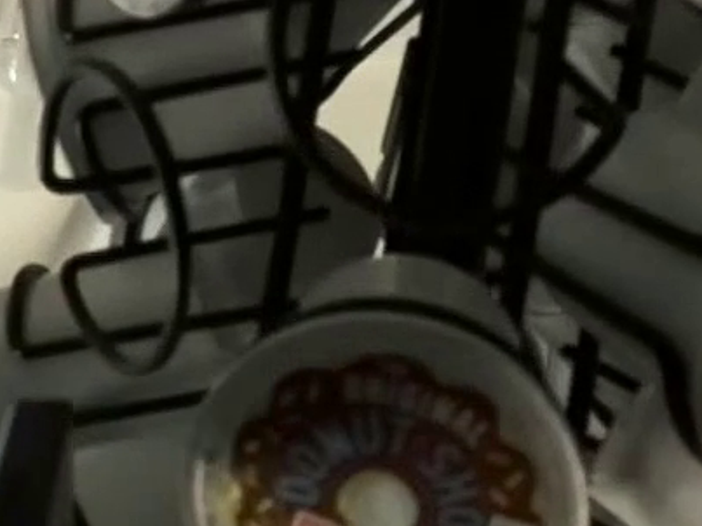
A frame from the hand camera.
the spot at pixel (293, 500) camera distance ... 16.1 cm.
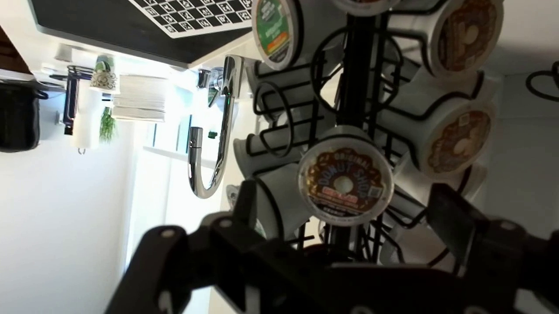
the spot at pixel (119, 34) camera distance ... 88.9 cm.
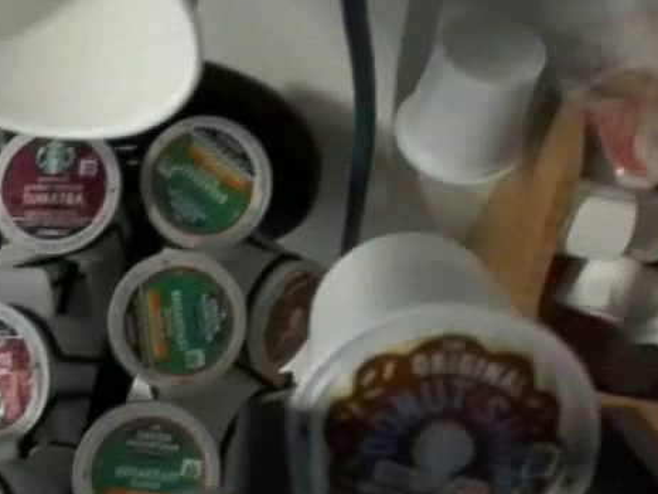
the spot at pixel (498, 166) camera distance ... 40.0 cm.
